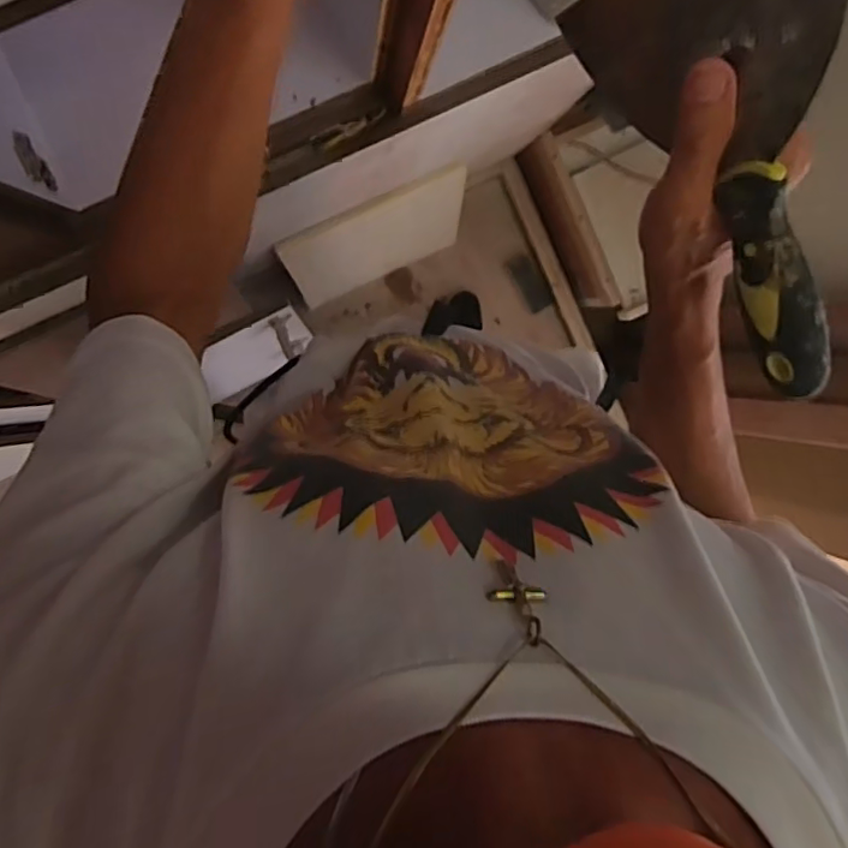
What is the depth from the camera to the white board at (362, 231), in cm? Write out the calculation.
Edges: (279, 261), (467, 173)
True size across the view ≈ 37.3 cm
Apparent size = √((467 − 279)² + (261 − 173)²) = 208 px
Focal length ≈ 670 px
Depth = focal length × true size / apparent size = 670 × 37.3 / 208 = 120.1 cm
